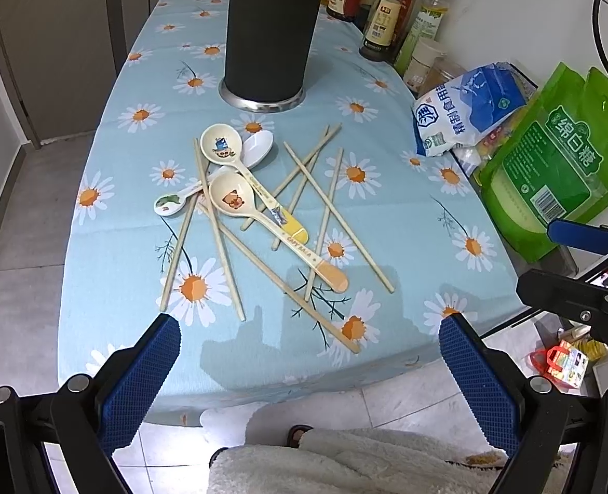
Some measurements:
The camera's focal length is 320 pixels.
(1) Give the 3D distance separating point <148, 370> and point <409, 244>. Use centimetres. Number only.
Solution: 27.8
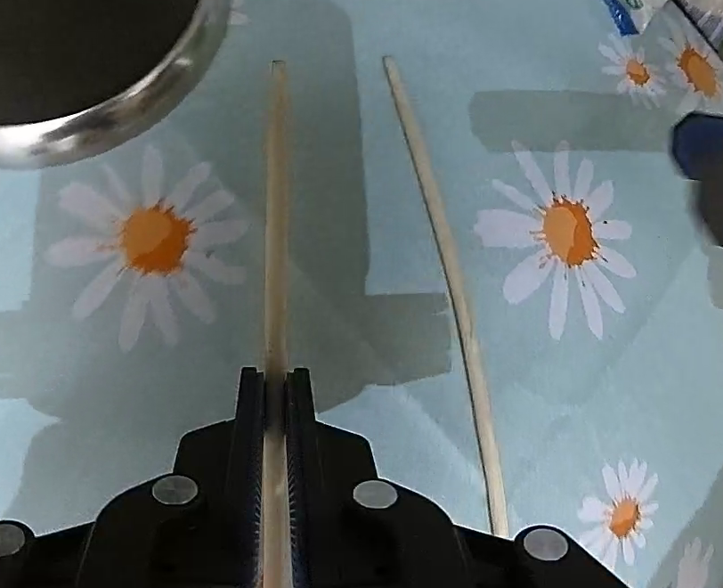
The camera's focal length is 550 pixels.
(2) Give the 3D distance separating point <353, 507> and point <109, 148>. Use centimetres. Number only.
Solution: 11.9
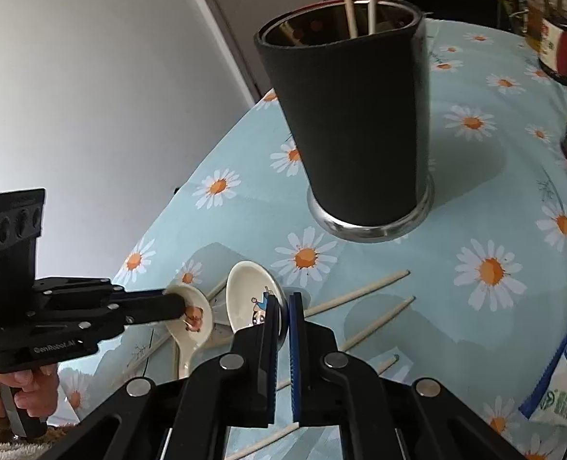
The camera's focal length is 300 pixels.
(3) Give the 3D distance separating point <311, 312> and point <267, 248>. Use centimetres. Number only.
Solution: 7.6
